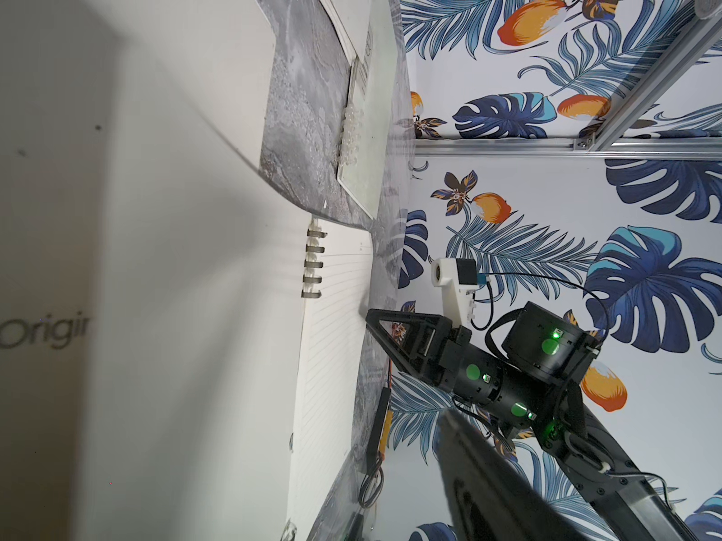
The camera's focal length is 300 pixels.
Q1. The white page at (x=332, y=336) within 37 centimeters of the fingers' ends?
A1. yep

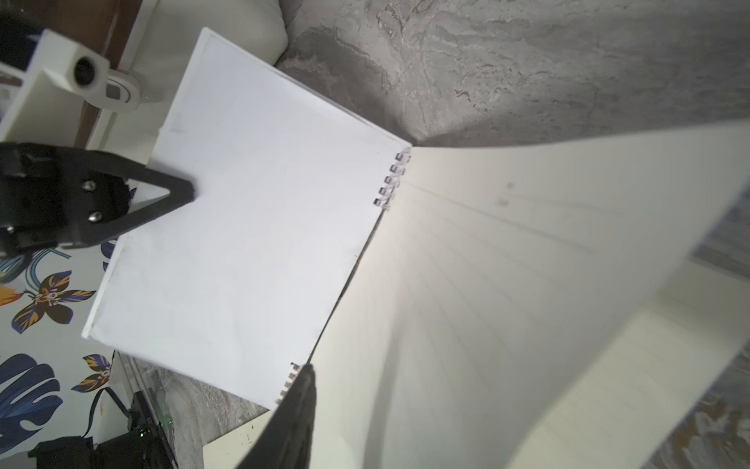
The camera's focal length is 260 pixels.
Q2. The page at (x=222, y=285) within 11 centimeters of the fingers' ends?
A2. nope

